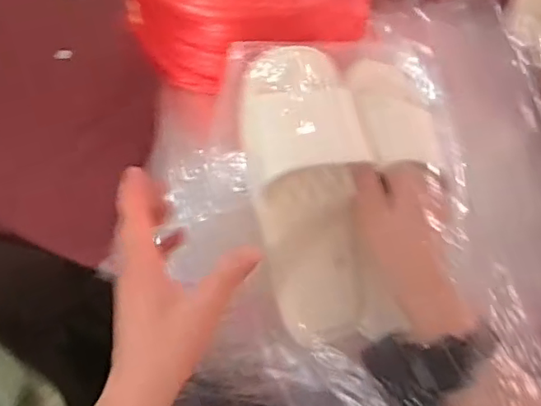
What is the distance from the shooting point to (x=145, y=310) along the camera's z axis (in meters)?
0.37

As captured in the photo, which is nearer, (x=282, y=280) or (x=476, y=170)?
(x=282, y=280)

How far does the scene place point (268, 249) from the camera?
47.7 cm

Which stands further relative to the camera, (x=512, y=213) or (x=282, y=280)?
(x=512, y=213)

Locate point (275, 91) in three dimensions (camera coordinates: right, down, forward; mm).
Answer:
(3, -99, 499)

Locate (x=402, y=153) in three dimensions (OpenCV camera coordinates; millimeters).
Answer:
(113, -44, 510)

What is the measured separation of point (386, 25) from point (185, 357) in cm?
50.6

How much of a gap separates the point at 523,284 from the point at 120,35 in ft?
1.76

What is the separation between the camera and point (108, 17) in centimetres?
72.2

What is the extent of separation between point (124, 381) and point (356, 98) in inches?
12.17

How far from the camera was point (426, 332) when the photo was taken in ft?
1.56

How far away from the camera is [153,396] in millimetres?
366

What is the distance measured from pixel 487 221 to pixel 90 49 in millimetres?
507

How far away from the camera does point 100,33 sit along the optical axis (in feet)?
2.35

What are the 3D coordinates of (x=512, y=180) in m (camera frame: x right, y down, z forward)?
(0.252, -0.025, 0.625)

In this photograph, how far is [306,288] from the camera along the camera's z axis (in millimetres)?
480

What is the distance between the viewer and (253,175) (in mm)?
479

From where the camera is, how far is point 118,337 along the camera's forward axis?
1.247 feet

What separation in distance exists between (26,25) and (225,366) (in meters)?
0.49

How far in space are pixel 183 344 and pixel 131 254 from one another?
0.07 metres
